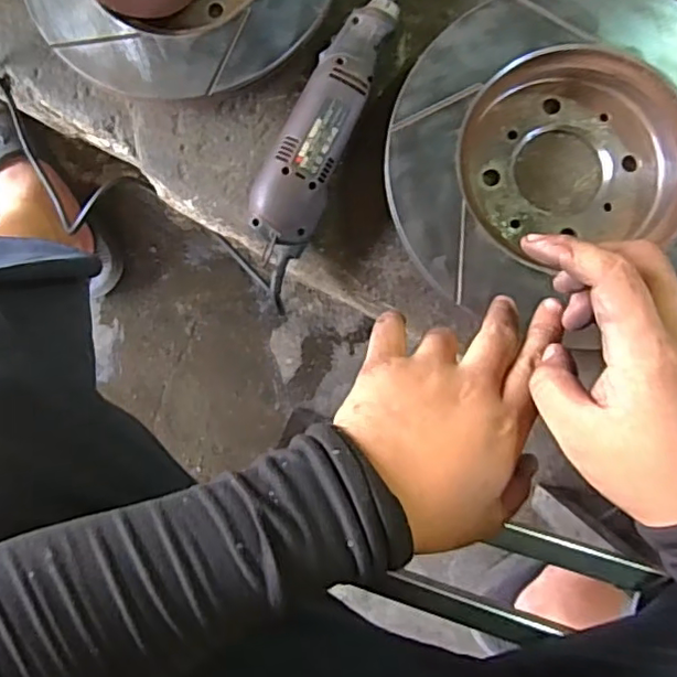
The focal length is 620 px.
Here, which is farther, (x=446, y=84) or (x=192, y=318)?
(x=192, y=318)

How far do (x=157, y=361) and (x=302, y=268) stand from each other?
295mm

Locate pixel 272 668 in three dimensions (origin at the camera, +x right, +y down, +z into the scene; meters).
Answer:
(-0.034, 0.154, 0.323)

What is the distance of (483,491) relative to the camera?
31.2 centimetres

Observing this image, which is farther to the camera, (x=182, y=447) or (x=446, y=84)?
(x=182, y=447)

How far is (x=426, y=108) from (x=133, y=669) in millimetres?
371

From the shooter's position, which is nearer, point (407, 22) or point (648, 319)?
point (648, 319)

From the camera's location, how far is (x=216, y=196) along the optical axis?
48.4cm

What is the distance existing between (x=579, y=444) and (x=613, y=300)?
0.064 meters

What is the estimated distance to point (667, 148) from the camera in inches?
18.17

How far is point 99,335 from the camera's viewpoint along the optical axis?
2.359 ft

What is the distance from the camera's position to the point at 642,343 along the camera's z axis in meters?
0.272

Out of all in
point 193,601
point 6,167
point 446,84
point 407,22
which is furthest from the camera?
point 6,167

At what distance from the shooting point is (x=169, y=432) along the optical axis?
732mm

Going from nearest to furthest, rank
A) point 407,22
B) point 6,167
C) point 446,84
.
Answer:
point 446,84
point 407,22
point 6,167

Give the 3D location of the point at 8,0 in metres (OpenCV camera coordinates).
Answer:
(-0.289, -0.295, 0.477)

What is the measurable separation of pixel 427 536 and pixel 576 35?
353 millimetres

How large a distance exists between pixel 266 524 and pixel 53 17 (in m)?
0.403

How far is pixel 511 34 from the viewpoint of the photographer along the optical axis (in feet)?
1.427

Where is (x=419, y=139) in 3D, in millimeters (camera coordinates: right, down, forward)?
(56, -143, 437)

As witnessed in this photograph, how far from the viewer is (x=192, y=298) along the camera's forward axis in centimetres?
71.9

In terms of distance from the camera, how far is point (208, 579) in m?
0.269

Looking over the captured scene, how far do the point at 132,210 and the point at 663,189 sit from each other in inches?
21.00
